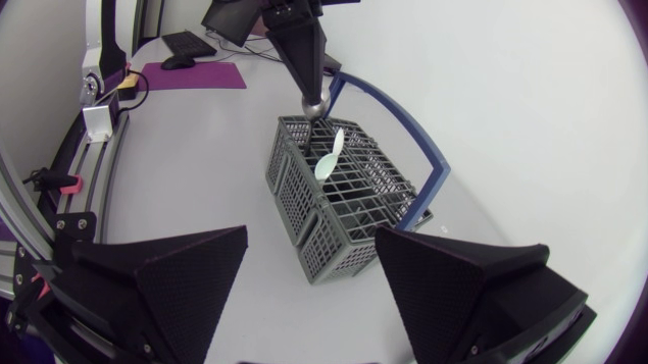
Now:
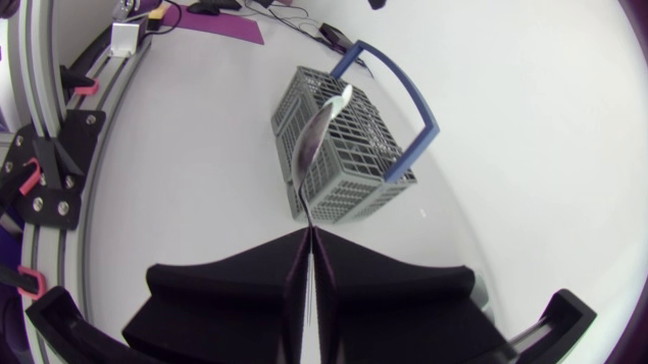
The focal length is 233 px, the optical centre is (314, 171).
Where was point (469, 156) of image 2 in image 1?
[481, 154]
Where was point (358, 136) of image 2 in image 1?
[360, 187]
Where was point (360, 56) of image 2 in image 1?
[348, 73]
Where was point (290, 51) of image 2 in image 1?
[275, 88]
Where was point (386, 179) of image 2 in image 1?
[401, 230]
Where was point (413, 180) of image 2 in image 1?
[430, 216]
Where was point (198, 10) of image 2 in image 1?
[173, 66]
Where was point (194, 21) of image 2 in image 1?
[170, 80]
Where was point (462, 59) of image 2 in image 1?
[451, 53]
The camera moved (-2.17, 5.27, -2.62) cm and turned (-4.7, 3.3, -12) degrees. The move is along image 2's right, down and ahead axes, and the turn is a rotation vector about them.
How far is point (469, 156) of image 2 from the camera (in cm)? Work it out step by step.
In image 1: (481, 154)
Lens distortion: too large to triangulate
Depth ≈ 64.7 cm
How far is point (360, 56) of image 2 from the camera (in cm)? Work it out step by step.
In image 1: (348, 73)
Lens distortion: too large to triangulate
Depth ≈ 109.2 cm
